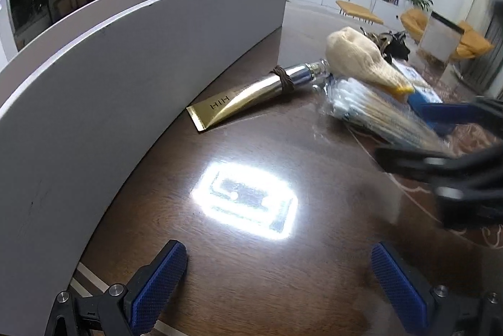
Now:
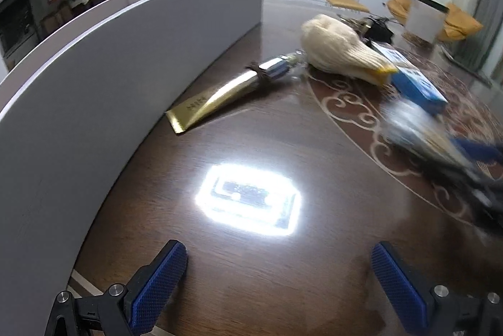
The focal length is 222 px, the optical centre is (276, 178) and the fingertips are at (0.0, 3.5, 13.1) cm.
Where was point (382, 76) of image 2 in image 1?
[399, 94]
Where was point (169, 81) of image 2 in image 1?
[192, 77]
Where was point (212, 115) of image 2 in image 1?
[235, 116]
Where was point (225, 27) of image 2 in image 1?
[249, 28]
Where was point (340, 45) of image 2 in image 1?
[363, 59]
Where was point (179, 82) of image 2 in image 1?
[201, 79]
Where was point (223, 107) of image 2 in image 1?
[246, 109]
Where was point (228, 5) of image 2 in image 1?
[254, 7]
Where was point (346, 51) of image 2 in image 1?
[368, 67]
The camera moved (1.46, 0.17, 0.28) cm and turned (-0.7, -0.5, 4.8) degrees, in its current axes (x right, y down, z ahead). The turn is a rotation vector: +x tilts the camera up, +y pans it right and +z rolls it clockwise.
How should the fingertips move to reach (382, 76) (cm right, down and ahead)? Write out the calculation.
Same point in image 1: (399, 94)
Lens distortion: too large to triangulate
Estimated depth ≈ 18.9 cm
Right of the camera ≈ 10.7 cm
Down from the camera ≈ -10.4 cm
Offset = (right, down, depth) − fingertips = (10.7, -10.4, 18.9) − (0.0, 3.5, 13.1) = (10.7, -13.9, 5.8) cm
Between the fingers? no
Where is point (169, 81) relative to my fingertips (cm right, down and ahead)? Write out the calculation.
Same point in image 1: (192, 77)
Lens distortion: too large to triangulate
Estimated depth ≈ 15.8 cm
Right of the camera ≈ -9.0 cm
Down from the camera ≈ -8.2 cm
Offset = (right, down, depth) − fingertips = (-9.0, -8.2, 15.8) − (0.0, 3.5, 13.1) = (-9.0, -11.7, 2.7) cm
Between the fingers? no
